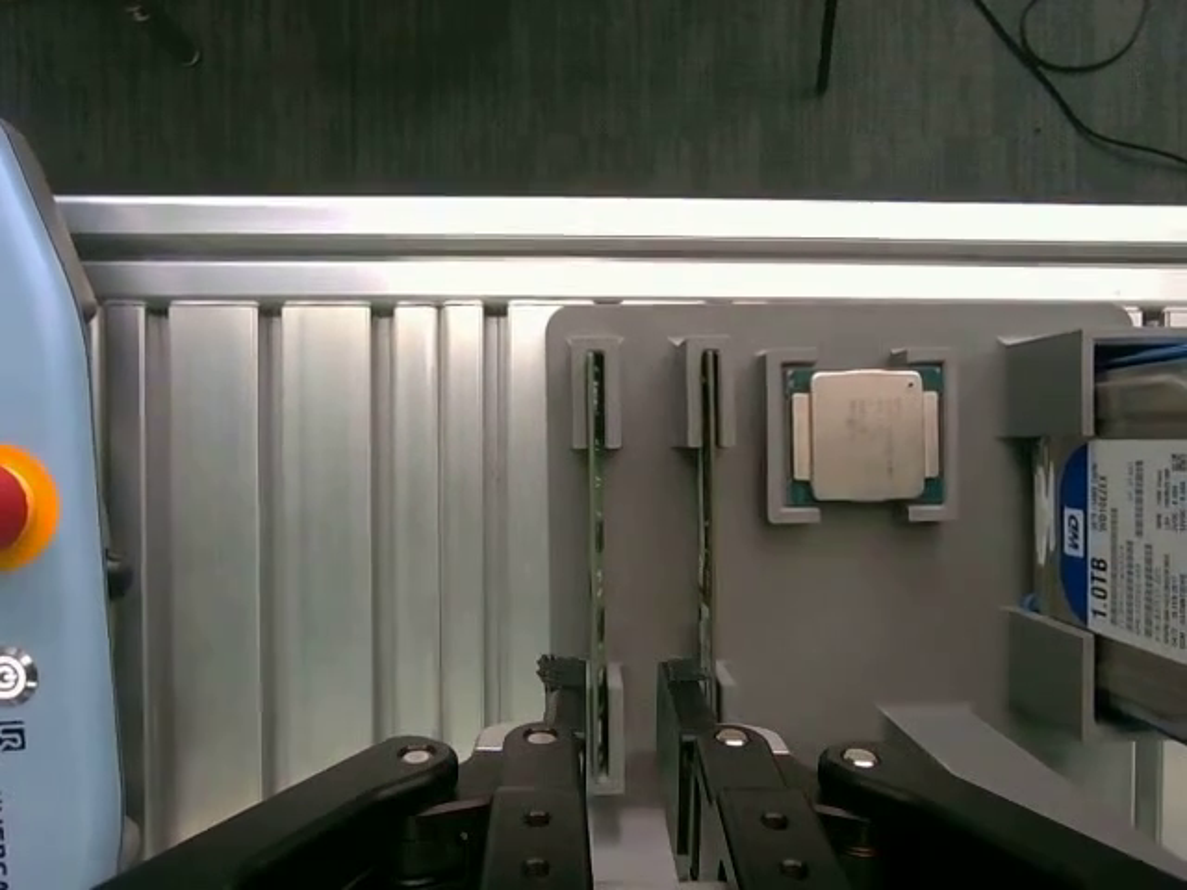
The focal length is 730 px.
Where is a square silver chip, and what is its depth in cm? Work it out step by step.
Position in the image: (867, 412)
Edges: (868, 369), (868, 501)
Size in the image = 501 - 369 = 132 px
Real size ≈ 4.3 cm
Depth = focal length · real size / size in the image = 730 · 4.3 / 132 = 23.8 cm
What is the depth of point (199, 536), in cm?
25.4
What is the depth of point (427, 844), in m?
0.096
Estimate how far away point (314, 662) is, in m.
0.257
